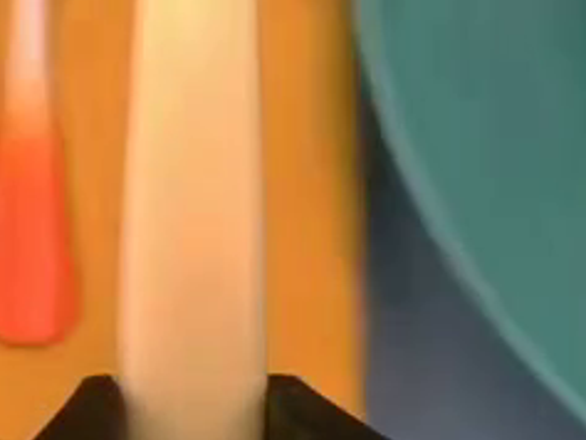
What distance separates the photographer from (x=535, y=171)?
18.8 cm

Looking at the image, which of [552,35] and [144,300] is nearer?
[144,300]

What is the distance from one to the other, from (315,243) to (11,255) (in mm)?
68

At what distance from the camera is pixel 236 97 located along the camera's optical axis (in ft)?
0.351

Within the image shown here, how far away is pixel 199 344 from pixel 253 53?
0.039m

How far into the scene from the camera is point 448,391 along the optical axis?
18.4 centimetres

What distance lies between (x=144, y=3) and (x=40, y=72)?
8.4 centimetres

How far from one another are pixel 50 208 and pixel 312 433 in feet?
0.360

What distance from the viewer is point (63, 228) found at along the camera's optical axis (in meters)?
0.178

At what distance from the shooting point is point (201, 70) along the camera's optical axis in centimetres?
10.7

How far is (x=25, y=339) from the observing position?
172 mm

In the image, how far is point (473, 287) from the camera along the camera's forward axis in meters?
0.157

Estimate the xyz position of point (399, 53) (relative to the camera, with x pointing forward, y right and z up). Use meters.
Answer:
(0.173, 0.020, 0.033)

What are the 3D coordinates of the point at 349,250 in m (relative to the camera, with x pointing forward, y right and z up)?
(0.179, 0.011, -0.007)

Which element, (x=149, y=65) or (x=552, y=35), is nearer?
(x=149, y=65)

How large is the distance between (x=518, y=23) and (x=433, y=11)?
2.2 centimetres

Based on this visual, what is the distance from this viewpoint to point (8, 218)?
0.176 meters

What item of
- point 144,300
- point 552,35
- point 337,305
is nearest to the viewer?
point 144,300

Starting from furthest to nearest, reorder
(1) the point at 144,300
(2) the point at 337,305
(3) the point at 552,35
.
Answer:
(3) the point at 552,35 → (2) the point at 337,305 → (1) the point at 144,300

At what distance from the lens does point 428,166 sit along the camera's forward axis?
6.51 inches

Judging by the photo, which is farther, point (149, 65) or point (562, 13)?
point (562, 13)

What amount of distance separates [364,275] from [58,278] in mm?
69

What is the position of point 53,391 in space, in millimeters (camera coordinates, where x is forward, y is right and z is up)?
(172, -54, -39)
